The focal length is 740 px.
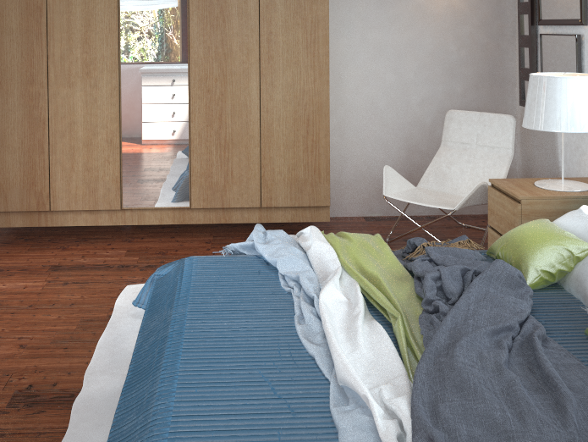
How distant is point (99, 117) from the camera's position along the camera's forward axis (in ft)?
14.9

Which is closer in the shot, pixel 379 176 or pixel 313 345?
pixel 313 345

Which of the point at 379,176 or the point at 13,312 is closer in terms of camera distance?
the point at 13,312

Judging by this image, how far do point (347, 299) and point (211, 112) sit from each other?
6.68 feet

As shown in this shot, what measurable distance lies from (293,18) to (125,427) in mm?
2895

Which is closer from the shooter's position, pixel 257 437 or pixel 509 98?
pixel 257 437

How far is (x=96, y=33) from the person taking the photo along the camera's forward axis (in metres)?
4.39

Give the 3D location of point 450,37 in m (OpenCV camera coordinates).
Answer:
(1.12, -1.29, 5.18)

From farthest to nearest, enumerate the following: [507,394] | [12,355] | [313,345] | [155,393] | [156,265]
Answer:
[156,265] > [12,355] > [313,345] > [155,393] > [507,394]

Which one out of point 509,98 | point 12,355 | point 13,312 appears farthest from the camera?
point 509,98

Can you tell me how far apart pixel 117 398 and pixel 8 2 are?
104 inches

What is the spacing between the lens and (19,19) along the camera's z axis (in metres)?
4.33

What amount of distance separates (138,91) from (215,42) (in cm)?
57

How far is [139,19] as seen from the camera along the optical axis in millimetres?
4403

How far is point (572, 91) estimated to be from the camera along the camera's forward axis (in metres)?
3.73

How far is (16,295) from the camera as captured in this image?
154 inches

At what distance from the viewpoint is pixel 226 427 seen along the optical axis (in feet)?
7.03

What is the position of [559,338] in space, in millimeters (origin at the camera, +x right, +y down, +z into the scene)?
(897, 378, 2722)

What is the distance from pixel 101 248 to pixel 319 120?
1571 mm

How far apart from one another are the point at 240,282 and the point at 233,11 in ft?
6.40

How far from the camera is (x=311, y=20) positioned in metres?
4.49

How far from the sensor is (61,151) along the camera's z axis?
4.56m

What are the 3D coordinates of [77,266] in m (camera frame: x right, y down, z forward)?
(-1.24, 0.26, 4.35)
